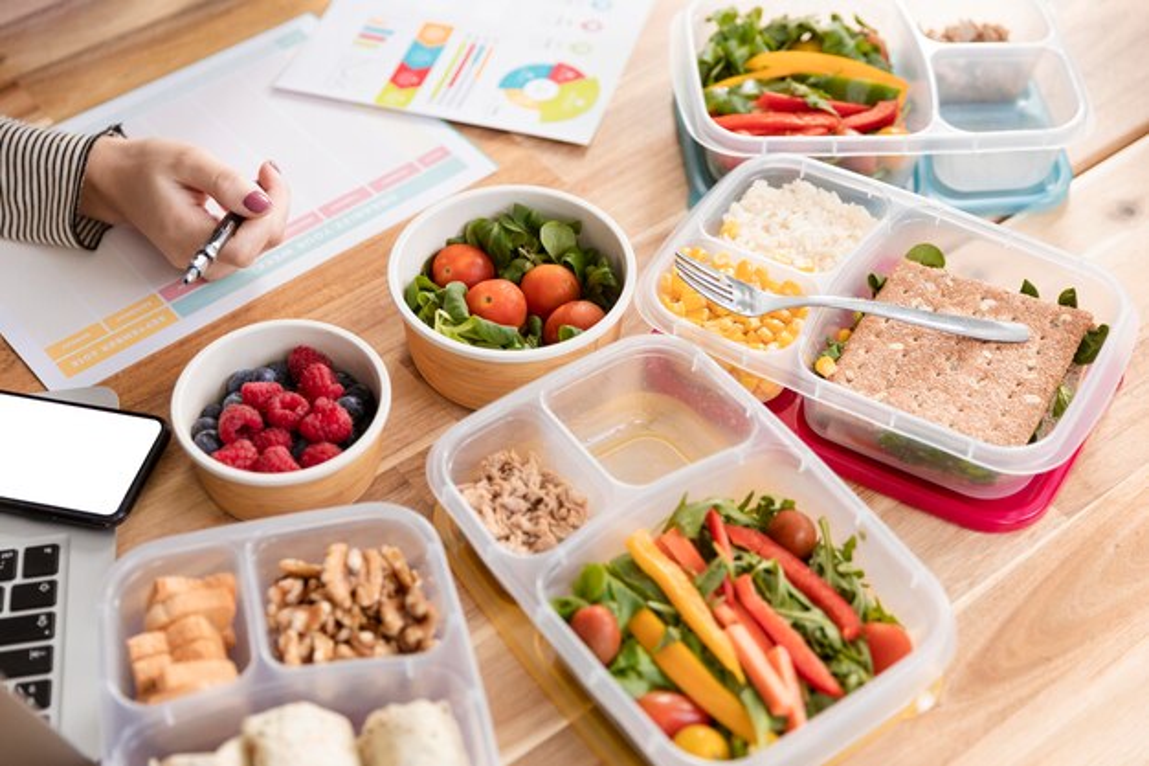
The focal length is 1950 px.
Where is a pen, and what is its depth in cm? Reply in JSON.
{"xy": [211, 247], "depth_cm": 102.4}
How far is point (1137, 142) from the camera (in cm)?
116.1
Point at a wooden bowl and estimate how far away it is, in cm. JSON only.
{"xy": [500, 364], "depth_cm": 97.6}
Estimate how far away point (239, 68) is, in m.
1.184
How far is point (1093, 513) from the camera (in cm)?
98.5
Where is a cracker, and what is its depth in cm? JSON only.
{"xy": [964, 362], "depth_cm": 99.9}
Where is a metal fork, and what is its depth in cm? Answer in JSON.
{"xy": [891, 311], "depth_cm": 100.1}
